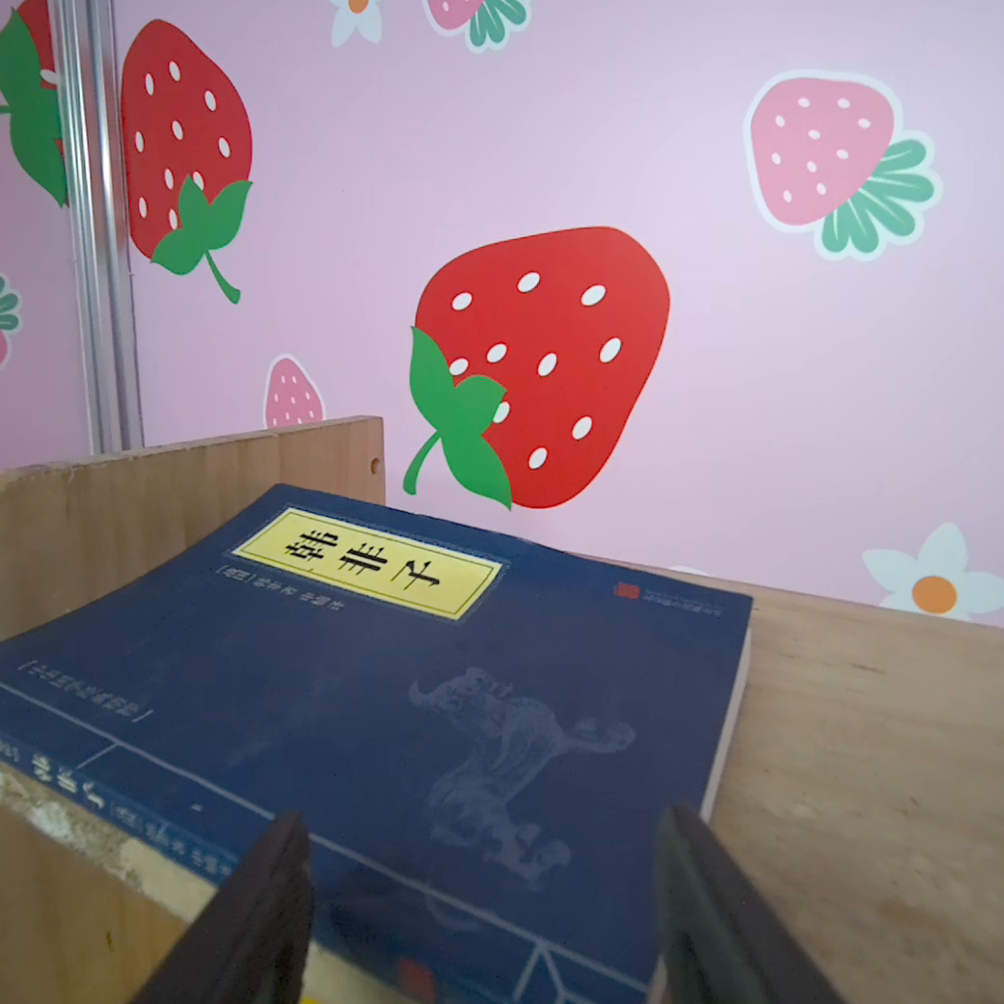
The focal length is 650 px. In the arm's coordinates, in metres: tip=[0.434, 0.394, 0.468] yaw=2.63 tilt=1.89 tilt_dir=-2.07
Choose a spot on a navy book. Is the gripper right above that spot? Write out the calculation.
Navy book: at (465, 691)
Going straight down, the gripper lands at: (473, 952)
Error right in the image ≈ -0.003 m
Error up in the image ≈ 0.062 m
Image right, in the arm's axes = (cos(yaw), sin(yaw)) = (cos(2.63), sin(2.63)) = (-0.872, 0.490)
Image up, in the arm's axes = (-sin(yaw), cos(yaw)) = (-0.490, -0.872)
Move = error right × image right + error up × image up = -0.003 × (-0.872, 0.490) + 0.062 × (-0.490, -0.872) = (-0.028, -0.056) m
Goal = tip + move = (0.434, 0.394) + (-0.028, -0.056) = (0.406, 0.338) m
Length of the move = √((-0.028)² + (-0.056)²) = 0.063 m
Lined up (within 0.02 m)? 0.063 ≥ 0.02, so no
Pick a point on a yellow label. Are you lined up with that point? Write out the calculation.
Yellow label: at (388, 567)
Going straight down, the gripper lands at: (473, 952)
Error right in the image ≈ -0.031 m
Error up in the image ≈ 0.124 m
Image right, in the arm's axes = (cos(yaw), sin(yaw)) = (cos(2.63), sin(2.63)) = (-0.872, 0.490)
Image up, in the arm's axes = (-sin(yaw), cos(yaw)) = (-0.490, -0.872)
Move = error right × image right + error up × image up = -0.031 × (-0.872, 0.490) + 0.124 × (-0.490, -0.872) = (-0.034, -0.123) m
Goal = tip + move = (0.434, 0.394) + (-0.034, -0.123) = (0.400, 0.271) m
Length of the move = √((-0.034)² + (-0.123)²) = 0.128 m
Lined up (within 0.02 m)? 0.128 ≥ 0.02, so no
